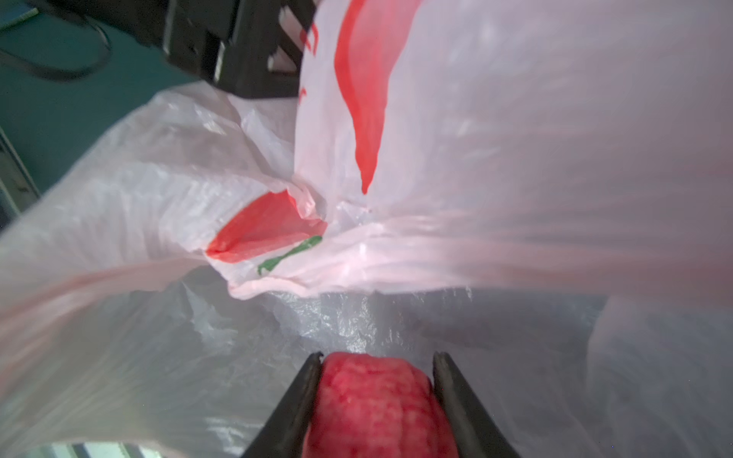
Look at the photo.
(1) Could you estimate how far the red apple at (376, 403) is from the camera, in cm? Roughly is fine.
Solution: 7 centimeters
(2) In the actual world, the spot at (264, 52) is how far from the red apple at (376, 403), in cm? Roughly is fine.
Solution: 14 centimeters
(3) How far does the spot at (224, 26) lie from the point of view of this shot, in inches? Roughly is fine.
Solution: 4 inches
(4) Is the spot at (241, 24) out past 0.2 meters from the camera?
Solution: nope
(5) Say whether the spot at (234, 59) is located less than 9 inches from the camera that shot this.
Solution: yep
